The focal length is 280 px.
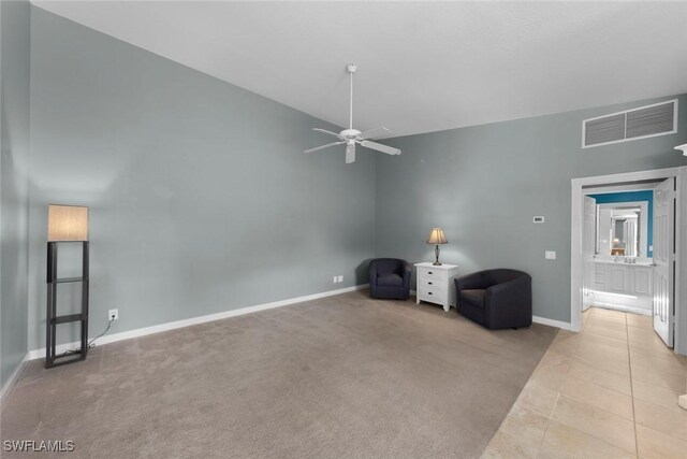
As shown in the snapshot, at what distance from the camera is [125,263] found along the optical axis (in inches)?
123

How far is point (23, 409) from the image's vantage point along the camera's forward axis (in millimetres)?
1982

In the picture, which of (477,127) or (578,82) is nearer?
(578,82)

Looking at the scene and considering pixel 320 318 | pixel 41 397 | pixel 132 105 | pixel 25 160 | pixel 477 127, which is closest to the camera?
pixel 41 397

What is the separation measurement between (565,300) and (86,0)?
21.5 feet

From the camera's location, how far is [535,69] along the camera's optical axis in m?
3.14

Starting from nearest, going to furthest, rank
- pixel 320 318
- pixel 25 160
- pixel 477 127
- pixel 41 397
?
pixel 41 397 → pixel 25 160 → pixel 320 318 → pixel 477 127

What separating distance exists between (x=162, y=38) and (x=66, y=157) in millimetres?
1600

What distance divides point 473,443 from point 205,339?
2.88 m

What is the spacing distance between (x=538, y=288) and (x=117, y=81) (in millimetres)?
6173

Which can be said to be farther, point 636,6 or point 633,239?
point 633,239

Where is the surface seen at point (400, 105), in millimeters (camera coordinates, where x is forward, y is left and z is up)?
(4320, -895, 1923)

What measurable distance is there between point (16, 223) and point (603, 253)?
8.97 meters

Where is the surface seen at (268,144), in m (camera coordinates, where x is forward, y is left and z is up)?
(4.44, 1.19, 1.36)

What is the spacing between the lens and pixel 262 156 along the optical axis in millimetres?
4371

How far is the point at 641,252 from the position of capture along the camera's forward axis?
5359mm

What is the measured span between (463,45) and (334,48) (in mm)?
1317

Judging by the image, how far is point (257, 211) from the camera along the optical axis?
4324 millimetres

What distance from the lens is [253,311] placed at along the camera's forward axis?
4.29m

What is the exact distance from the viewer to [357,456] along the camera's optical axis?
1657 millimetres

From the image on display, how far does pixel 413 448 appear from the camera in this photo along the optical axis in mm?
1718

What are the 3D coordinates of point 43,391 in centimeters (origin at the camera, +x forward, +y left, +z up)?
(219, 237, -128)
